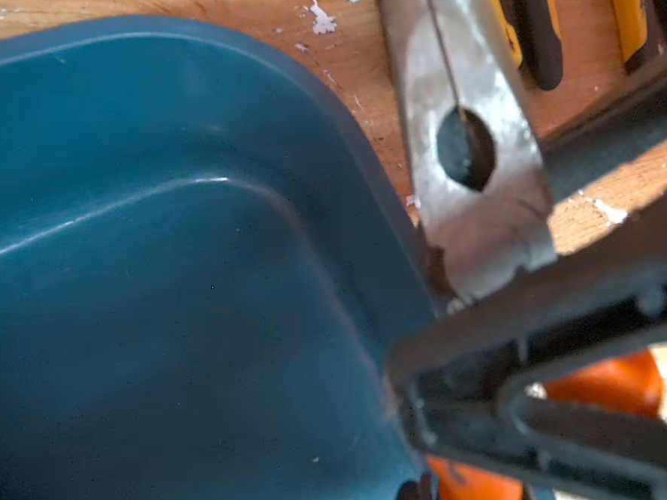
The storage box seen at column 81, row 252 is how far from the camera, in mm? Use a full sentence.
The storage box seen at column 81, row 252 appears at a camera distance of 180 mm.
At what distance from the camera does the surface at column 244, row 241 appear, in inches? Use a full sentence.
The surface at column 244, row 241 appears at a camera distance of 7.2 in.
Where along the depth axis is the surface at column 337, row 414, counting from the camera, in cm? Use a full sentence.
The z-distance from the camera to the surface at column 337, row 414 is 17.4 cm.
